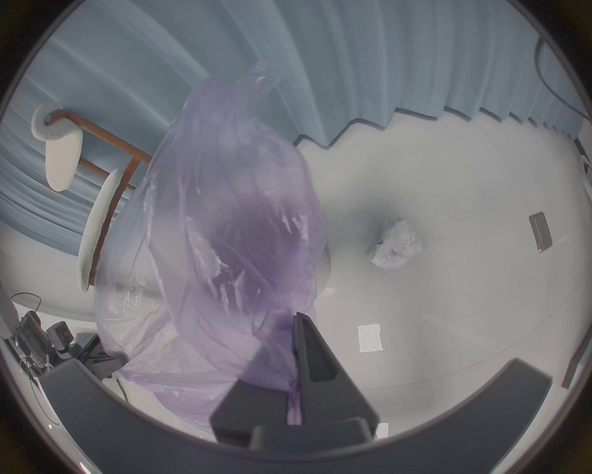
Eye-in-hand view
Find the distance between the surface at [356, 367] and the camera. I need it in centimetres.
26.6 centimetres.
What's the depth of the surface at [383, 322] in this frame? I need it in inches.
10.9 inches.
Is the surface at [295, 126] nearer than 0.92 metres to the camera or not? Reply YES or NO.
YES.
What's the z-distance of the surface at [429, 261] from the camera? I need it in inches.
11.5 inches.
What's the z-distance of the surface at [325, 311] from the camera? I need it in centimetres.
34.3 centimetres.
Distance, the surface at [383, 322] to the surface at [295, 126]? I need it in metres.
0.620 metres.
